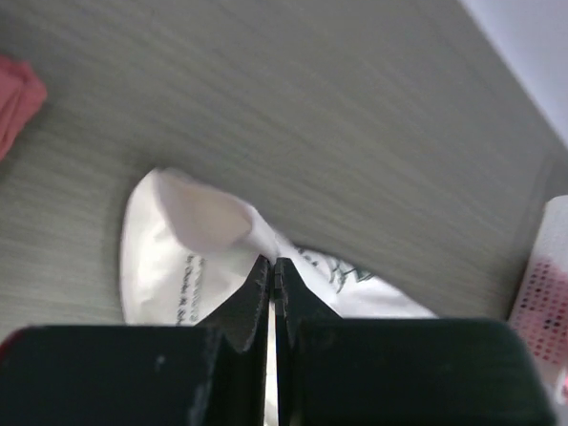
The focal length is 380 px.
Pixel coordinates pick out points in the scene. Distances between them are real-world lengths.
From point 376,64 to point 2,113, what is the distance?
0.314 meters

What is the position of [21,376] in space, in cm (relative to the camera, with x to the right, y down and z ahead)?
(-2.2, 1.4, 3.1)

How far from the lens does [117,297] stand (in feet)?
0.880

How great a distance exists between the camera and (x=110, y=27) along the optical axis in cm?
24.0

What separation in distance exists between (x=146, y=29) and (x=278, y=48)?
106 millimetres

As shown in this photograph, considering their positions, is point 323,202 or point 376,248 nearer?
point 323,202

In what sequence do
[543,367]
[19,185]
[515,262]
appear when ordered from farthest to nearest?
[515,262] → [543,367] → [19,185]

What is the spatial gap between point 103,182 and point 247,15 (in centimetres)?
16.7

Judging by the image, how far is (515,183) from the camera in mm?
564

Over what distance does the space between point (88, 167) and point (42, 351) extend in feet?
0.796

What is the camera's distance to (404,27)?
0.385 m

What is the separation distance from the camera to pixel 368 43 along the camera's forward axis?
36.1 centimetres

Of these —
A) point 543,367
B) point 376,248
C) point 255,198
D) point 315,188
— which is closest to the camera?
point 255,198

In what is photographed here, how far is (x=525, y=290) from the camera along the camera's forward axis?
0.606 metres

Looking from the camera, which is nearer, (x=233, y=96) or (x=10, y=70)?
(x=10, y=70)

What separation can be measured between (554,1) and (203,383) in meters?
0.537

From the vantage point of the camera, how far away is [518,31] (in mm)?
462

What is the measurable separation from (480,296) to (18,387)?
628 millimetres

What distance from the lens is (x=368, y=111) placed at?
37.5cm

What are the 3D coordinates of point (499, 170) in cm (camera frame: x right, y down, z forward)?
(30.9, -6.1, 53.4)

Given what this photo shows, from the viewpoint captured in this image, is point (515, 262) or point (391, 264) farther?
point (515, 262)

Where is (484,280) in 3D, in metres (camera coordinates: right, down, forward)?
(0.302, 0.101, 0.560)

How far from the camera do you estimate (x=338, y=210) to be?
14.69 inches
